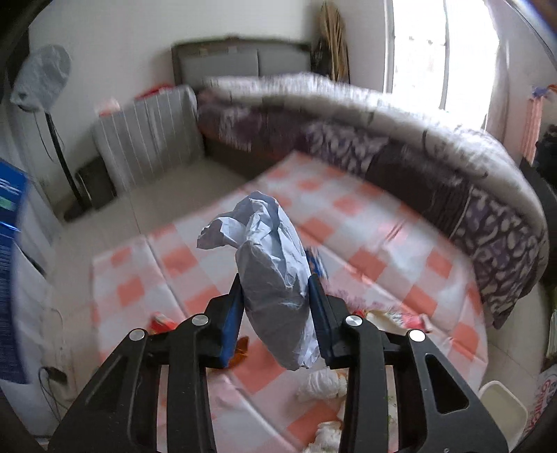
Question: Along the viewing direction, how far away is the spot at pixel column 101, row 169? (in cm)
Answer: 89.6 centimetres

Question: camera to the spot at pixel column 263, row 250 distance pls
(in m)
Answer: 0.098 metres

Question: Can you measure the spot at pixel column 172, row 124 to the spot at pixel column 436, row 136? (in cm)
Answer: 132.1 centimetres

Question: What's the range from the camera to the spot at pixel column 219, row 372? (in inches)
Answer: 8.6 inches

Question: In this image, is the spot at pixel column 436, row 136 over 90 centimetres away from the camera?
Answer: no

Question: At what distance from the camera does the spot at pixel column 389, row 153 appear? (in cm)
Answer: 48.6 centimetres

